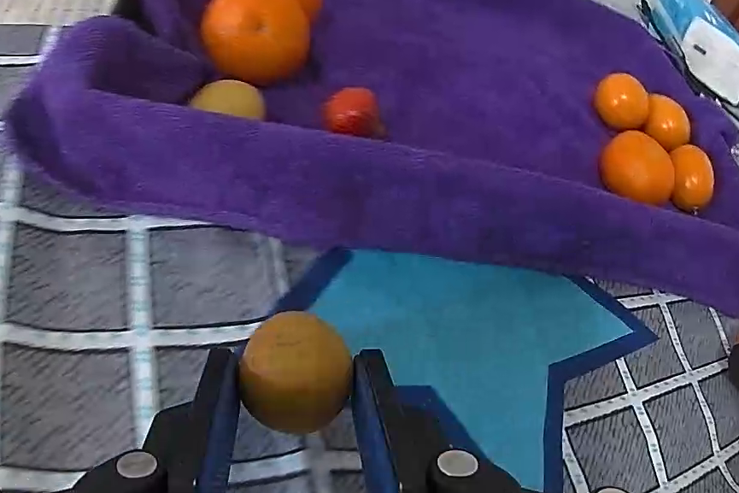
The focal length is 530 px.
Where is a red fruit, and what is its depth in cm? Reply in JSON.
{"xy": [352, 109], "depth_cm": 17.7}
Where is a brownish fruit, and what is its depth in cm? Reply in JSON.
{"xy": [295, 360], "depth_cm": 11.0}
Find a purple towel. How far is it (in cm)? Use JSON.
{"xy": [484, 63], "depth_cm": 25.5}
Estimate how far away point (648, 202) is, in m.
0.199
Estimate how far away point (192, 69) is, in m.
0.187
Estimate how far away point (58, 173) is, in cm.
15.0
